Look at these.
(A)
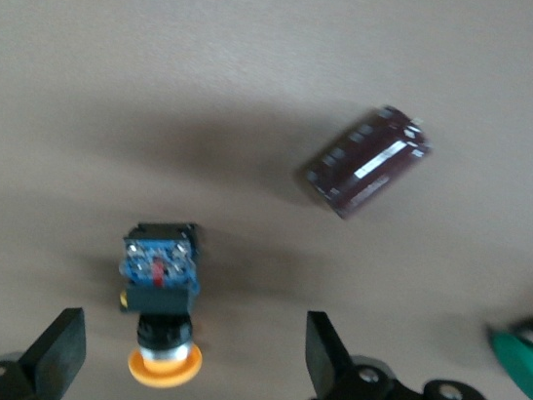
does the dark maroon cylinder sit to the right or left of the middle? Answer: right
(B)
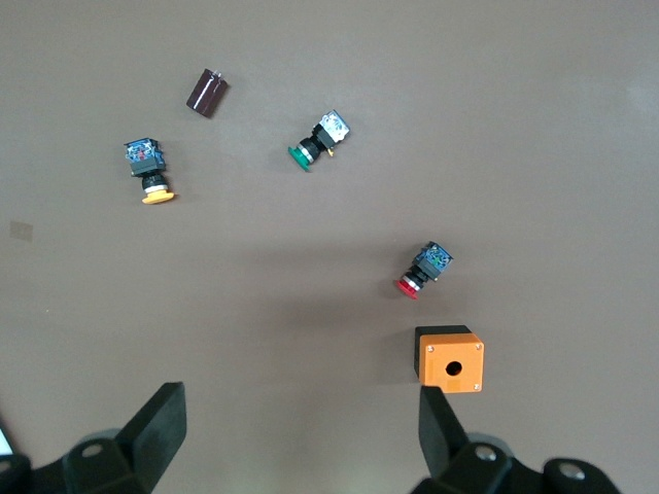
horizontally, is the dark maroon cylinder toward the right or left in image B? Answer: left
